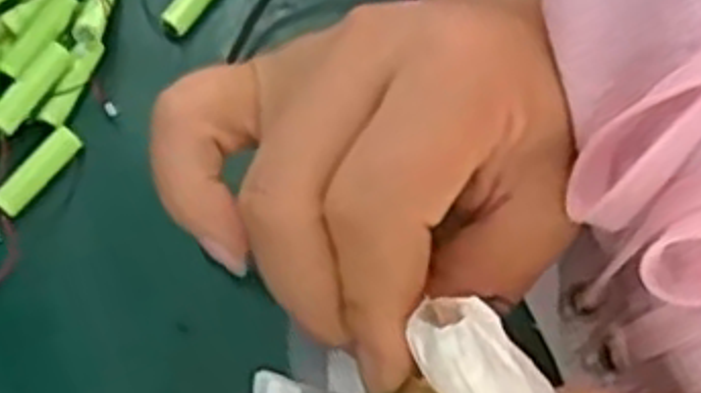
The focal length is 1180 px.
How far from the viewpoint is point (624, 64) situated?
24.8 centimetres

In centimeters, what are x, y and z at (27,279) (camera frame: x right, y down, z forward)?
(-15.1, 3.9, 55.0)

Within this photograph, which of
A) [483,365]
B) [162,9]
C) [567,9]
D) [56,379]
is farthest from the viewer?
[162,9]

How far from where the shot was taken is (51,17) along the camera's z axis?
56.4cm

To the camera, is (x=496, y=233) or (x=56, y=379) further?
(x=56, y=379)

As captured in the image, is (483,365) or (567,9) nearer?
(483,365)

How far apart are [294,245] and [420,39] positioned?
0.050 m

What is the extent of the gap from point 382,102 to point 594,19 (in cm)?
4.9

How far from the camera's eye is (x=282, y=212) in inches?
9.45

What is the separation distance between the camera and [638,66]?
246 mm

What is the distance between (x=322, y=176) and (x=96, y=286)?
332 millimetres

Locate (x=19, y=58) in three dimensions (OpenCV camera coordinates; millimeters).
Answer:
(-158, -66, 563)

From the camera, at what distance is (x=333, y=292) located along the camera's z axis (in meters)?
0.247

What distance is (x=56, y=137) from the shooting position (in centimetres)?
56.4

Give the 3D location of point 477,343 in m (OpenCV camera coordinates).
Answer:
(0.024, 0.028, 0.224)

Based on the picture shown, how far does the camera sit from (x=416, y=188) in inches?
9.21

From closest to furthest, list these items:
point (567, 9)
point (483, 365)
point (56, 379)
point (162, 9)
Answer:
point (483, 365), point (567, 9), point (56, 379), point (162, 9)

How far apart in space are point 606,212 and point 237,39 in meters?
0.362

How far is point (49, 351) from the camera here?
0.542 m

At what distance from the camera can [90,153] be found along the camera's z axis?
0.571m

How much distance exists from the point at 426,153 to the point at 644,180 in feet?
0.151

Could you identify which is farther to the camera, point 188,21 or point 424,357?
point 188,21

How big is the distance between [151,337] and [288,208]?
0.323m
